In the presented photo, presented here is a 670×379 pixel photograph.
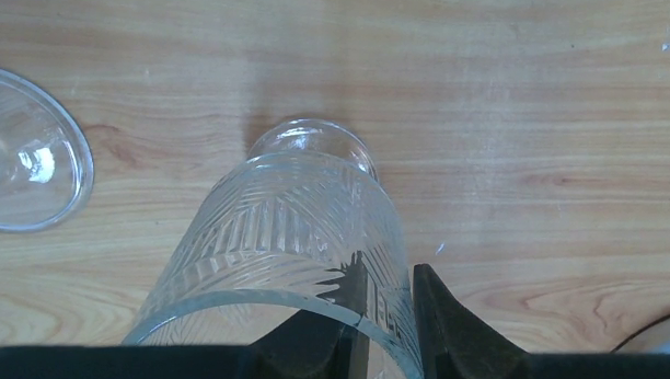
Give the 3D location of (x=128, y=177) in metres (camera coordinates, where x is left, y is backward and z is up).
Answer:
(0.083, -0.205, 0.004)

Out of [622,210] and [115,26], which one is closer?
[115,26]

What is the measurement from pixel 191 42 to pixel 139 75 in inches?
0.93

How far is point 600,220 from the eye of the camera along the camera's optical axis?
208 millimetres

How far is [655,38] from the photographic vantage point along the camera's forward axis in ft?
0.572

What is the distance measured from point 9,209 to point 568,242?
24.6 centimetres

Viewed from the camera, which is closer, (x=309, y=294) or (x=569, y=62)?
(x=309, y=294)

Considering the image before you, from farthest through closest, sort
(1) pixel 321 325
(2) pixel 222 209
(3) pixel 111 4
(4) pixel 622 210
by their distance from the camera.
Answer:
1. (4) pixel 622 210
2. (3) pixel 111 4
3. (2) pixel 222 209
4. (1) pixel 321 325

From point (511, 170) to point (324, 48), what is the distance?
0.094 metres

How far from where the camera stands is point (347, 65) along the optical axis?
18.3 centimetres

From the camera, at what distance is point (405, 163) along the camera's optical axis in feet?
0.653

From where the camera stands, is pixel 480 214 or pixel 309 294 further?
pixel 480 214

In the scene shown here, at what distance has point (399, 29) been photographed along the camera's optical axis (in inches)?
6.97

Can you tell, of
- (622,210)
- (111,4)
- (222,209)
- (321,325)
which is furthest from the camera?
(622,210)

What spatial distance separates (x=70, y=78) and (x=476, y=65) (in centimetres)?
15.3

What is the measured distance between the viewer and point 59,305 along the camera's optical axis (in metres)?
0.232

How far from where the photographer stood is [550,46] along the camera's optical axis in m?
0.177

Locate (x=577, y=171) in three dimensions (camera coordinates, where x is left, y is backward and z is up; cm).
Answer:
(-10.8, -19.9, 0.8)

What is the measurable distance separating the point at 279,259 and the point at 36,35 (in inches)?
5.63

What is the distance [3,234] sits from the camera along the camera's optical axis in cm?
21.7

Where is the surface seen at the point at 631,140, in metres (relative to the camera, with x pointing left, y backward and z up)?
(-0.129, -0.192, 0.022)

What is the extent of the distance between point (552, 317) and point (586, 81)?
0.402 feet

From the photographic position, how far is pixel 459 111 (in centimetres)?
18.9
